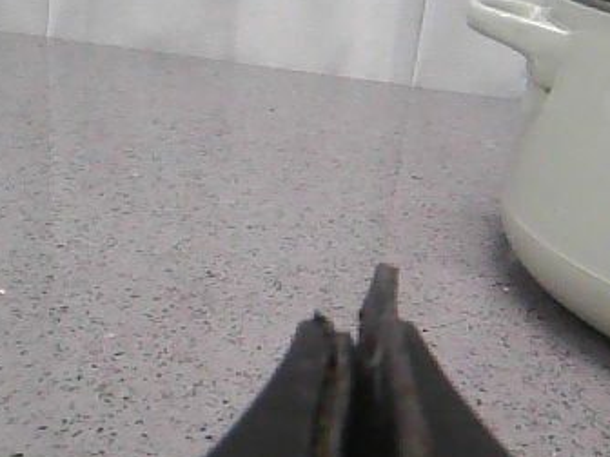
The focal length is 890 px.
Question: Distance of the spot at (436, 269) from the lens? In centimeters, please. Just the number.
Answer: 41.0

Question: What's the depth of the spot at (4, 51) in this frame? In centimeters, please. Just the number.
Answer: 71.2

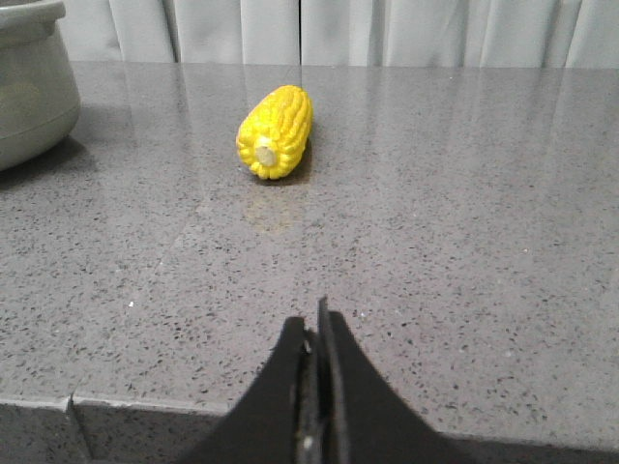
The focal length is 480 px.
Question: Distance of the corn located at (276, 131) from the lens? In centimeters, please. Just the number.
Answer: 34.4

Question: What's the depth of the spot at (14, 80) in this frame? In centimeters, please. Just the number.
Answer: 34.2

